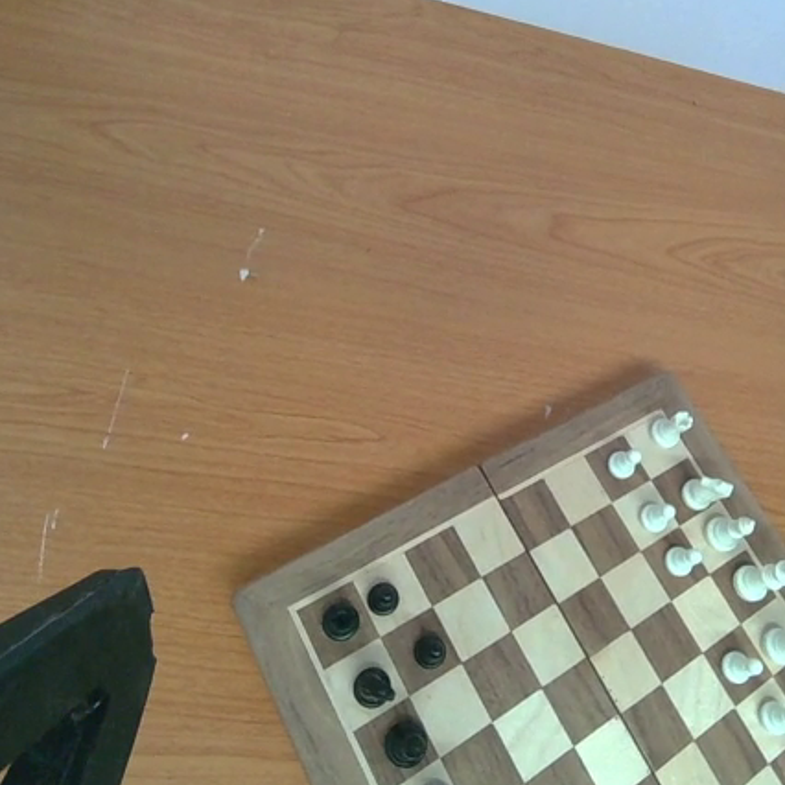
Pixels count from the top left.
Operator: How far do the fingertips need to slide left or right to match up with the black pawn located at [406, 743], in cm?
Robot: Left by 3.4 centimetres
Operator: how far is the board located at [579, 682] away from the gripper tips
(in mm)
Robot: 302 millimetres
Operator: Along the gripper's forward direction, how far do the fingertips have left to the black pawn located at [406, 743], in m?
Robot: 0.145 metres
